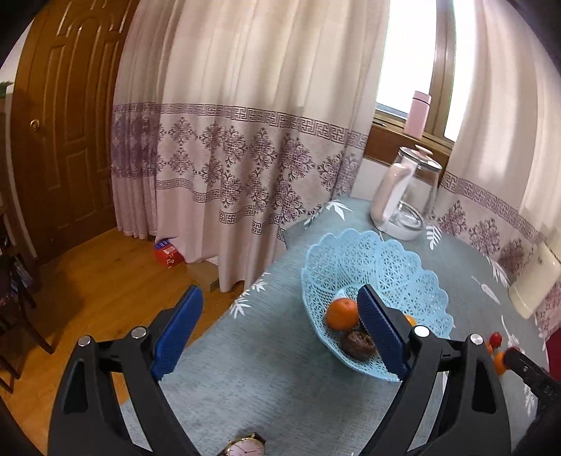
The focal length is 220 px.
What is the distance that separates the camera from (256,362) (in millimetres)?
178

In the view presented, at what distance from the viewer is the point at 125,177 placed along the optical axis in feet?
3.451

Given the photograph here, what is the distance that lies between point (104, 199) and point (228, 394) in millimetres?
1656

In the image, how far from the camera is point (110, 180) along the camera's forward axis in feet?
3.872

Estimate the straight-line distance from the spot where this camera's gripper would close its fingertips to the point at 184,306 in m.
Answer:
0.060

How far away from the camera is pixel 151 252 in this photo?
121.6cm

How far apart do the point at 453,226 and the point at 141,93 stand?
1.544 meters

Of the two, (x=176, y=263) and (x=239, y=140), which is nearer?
(x=239, y=140)

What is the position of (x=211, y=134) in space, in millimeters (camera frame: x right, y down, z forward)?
(-281, -400, 816)

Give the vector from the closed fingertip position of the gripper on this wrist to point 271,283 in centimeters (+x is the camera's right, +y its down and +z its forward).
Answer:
(-0.9, 3.4, 14.2)

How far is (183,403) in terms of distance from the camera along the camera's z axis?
12.9 cm

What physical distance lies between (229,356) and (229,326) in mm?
36

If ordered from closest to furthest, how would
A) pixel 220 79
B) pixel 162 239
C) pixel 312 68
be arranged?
pixel 312 68 → pixel 220 79 → pixel 162 239

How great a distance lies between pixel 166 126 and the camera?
85.9 centimetres

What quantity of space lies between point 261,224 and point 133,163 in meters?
0.884

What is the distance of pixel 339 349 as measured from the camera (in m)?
0.194

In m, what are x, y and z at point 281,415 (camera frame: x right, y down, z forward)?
(0.003, 0.162, 0.136)

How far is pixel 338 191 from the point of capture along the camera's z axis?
2.238ft

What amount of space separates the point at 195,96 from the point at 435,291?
105.5 cm

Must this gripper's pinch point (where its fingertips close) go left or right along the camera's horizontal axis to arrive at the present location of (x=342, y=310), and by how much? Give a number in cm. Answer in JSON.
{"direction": "right", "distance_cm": 6.9}

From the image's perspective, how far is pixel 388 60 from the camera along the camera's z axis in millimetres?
553

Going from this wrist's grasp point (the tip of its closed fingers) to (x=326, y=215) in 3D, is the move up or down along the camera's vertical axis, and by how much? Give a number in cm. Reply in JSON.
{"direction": "up", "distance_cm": 6.5}

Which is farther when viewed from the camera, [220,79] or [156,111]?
[156,111]

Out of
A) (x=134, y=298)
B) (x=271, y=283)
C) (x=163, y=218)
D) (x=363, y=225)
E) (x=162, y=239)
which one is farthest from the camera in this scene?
(x=162, y=239)

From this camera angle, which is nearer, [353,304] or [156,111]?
[353,304]

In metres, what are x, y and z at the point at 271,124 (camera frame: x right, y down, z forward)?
(-0.022, -0.337, 0.634)
